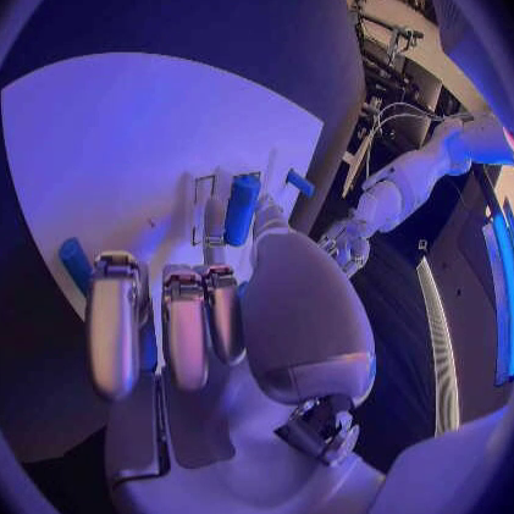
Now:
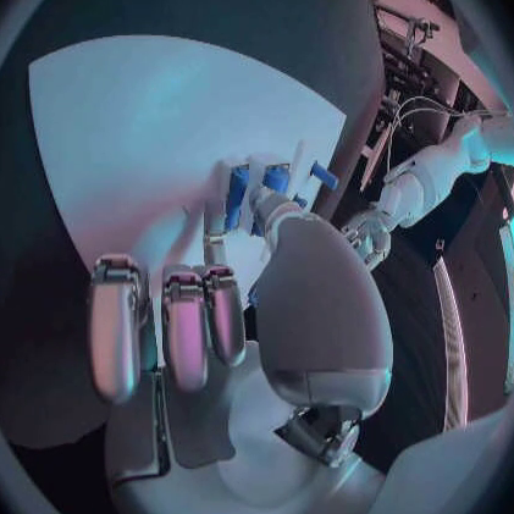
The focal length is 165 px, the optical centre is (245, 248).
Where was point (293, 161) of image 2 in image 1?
[266, 170]
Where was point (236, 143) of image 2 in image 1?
[205, 155]
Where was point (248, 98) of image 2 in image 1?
[217, 109]
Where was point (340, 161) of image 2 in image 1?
[319, 168]
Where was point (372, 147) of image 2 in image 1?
[354, 153]
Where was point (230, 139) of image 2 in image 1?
[199, 152]
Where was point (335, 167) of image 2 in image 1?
[314, 174]
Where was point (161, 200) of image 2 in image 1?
[131, 214]
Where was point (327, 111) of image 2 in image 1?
[304, 120]
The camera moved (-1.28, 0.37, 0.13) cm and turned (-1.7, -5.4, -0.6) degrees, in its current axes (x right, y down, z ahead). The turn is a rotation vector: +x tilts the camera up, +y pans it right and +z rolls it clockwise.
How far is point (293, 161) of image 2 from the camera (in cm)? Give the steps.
In image 1: (266, 170)
Lens distortion: too large to triangulate
Depth by eye ~ 20.0 cm
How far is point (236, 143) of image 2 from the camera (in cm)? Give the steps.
In image 1: (205, 155)
Lens distortion: too large to triangulate
Depth by eye ~ 12.8 cm
